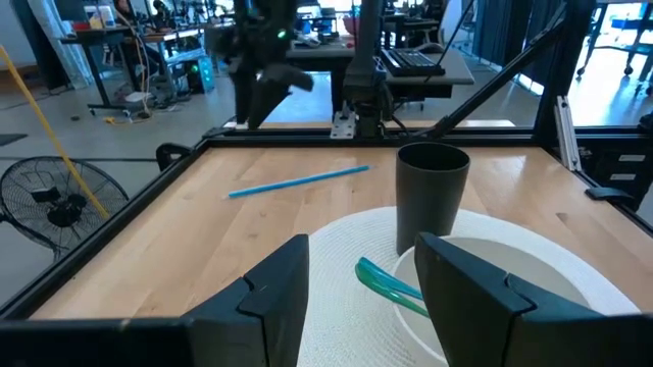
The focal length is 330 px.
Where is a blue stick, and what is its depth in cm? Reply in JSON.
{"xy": [330, 174], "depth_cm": 60.6}
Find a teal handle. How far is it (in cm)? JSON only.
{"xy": [365, 278], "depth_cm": 24.8}
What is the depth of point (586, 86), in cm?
362.0
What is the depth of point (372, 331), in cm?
31.4
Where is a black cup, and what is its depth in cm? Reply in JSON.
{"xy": [432, 162], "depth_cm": 38.1}
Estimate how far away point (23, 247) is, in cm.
182.6
